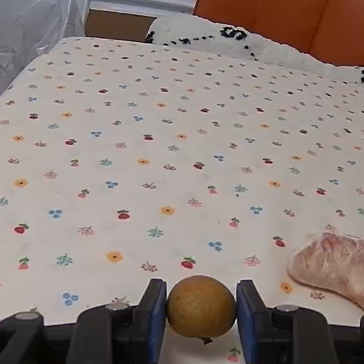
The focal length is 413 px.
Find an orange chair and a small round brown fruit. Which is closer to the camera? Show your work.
Orange chair: at (319, 11), depth ≈ 77.7 cm
Small round brown fruit: at (201, 307), depth ≈ 14.2 cm
Comparison: 14.2 < 77.7
Closer to the camera: small round brown fruit
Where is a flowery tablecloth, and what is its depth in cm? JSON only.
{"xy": [186, 166], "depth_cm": 27.6}
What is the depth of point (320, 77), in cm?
49.4
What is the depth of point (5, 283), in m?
0.172
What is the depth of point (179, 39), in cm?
72.6
